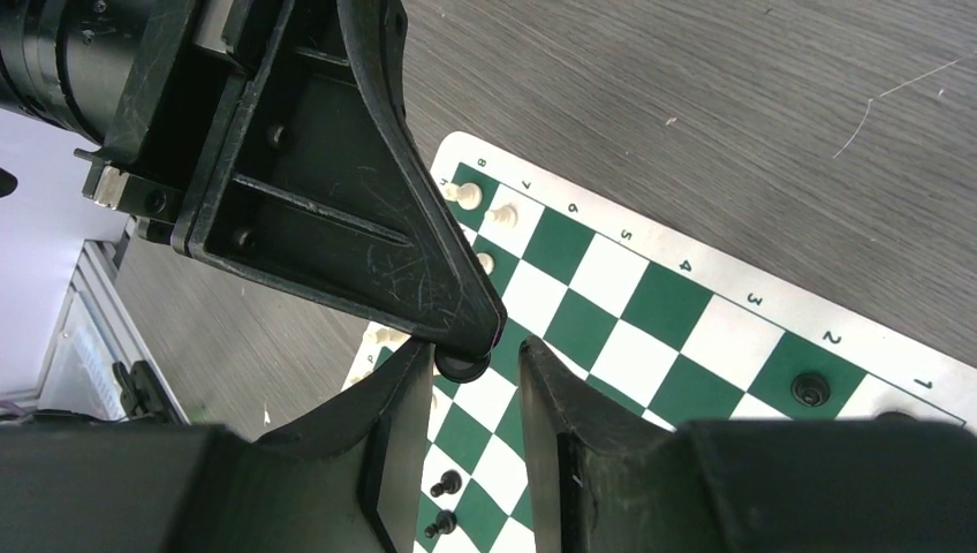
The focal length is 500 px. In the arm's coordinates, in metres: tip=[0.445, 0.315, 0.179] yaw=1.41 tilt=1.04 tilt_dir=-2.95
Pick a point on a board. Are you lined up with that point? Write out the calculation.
Board: pixel (683, 331)
Going straight down, the gripper lands at: (472, 342)
Error right in the image ≈ 0.037 m
Error up in the image ≈ 0.000 m
Image right, in the arm's axes = (cos(yaw), sin(yaw)) = (cos(1.41), sin(1.41)) = (0.160, 0.987)
Image up, in the arm's axes = (-sin(yaw), cos(yaw)) = (-0.987, 0.160)
Move = error right × image right + error up × image up = 0.037 × (0.160, 0.987) + 0.000 × (-0.987, 0.160) = (0.006, 0.037) m
New position = tip + move = (0.445, 0.315) + (0.006, 0.037) = (0.451, 0.352) m
Distance to move = √(0.006² + 0.037²) = 0.037 m
Lined up (within 0.02 m)? 0.037 ≥ 0.02, so no
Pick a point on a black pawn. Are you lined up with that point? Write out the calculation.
Black pawn: pixel (446, 521)
Going straight down, the gripper lands at: (472, 342)
Error right in the image ≈ -0.121 m
Error up in the image ≈ -0.134 m
Image right, in the arm's axes = (cos(yaw), sin(yaw)) = (cos(1.41), sin(1.41)) = (0.160, 0.987)
Image up, in the arm's axes = (-sin(yaw), cos(yaw)) = (-0.987, 0.160)
Move = error right × image right + error up × image up = -0.121 × (0.160, 0.987) + (-0.134) × (-0.987, 0.160) = (0.113, -0.141) m
New position = tip + move = (0.445, 0.315) + (0.113, -0.141) = (0.558, 0.174) m
Distance to move = √(0.113² + (-0.141)²) = 0.181 m
Lined up (within 0.02 m)? 0.181 ≥ 0.02, so no
